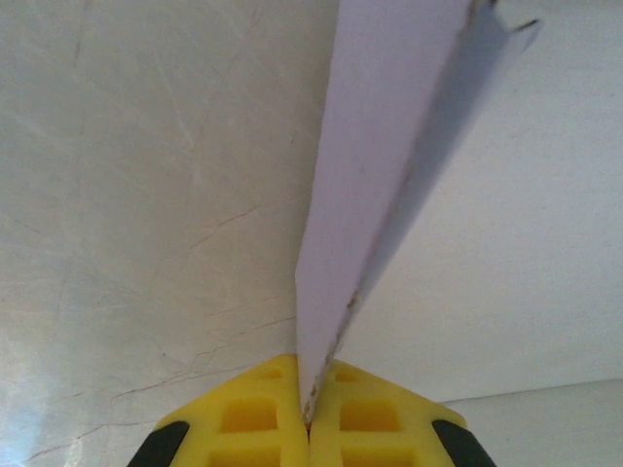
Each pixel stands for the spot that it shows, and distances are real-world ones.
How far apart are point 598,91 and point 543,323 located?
7.4cm

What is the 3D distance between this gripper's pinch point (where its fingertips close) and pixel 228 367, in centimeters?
2.6

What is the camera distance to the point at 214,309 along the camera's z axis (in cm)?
9.1

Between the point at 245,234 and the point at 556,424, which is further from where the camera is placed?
the point at 556,424

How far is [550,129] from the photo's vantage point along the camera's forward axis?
0.075 metres

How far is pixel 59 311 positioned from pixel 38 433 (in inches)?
2.10

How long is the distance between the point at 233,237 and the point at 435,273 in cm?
5.1

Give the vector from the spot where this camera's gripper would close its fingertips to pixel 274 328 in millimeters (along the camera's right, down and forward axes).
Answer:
(-9, -11, 7)

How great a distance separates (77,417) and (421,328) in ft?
0.333

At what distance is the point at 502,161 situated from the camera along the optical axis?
78mm

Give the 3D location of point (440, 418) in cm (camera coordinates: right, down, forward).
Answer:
(2.2, 3.1, 6.3)

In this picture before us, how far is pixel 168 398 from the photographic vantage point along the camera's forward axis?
11.0cm

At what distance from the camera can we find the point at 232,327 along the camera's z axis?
0.316 feet

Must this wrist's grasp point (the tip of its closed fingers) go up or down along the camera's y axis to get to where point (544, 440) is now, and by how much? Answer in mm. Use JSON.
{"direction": "down", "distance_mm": 55}

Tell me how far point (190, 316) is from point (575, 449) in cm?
18.9

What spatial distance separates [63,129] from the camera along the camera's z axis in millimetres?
61

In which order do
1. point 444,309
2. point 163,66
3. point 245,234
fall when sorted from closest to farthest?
point 163,66
point 245,234
point 444,309

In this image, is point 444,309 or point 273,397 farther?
point 444,309

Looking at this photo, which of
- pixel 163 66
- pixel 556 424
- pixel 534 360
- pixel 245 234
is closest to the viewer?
pixel 163 66

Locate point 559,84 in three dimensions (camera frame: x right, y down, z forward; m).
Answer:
(0.047, -0.028, 0.070)

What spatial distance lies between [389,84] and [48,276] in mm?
75

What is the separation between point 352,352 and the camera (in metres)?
0.111

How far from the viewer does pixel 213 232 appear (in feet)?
0.255

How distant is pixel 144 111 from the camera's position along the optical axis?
0.200 feet

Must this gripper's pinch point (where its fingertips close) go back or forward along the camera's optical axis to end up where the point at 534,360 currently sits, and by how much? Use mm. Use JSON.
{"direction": "forward", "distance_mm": 40}

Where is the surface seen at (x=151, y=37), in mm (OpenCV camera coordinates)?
(-22, -29, 55)

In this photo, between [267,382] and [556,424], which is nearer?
[267,382]
